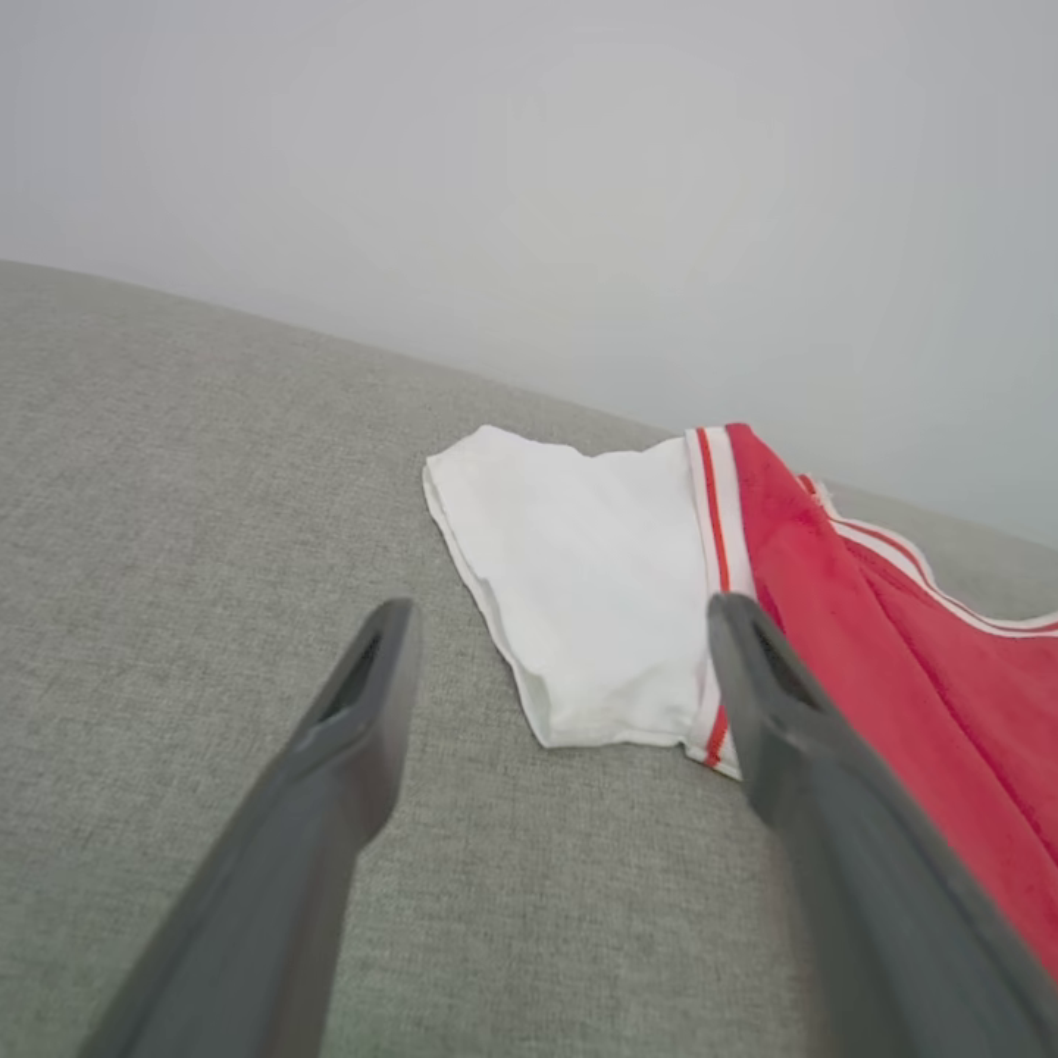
<question>Drag the grey cushion at x=33, y=526 horizontally toward the nearest side edge of the frame. Which of its sides is at the front, left or right?</question>
<answer>left</answer>
<question>Hit the grey cushion at x=33, y=526 from its left side, as seen in the image: would it move toward the picture's middle?</question>
<answer>yes</answer>
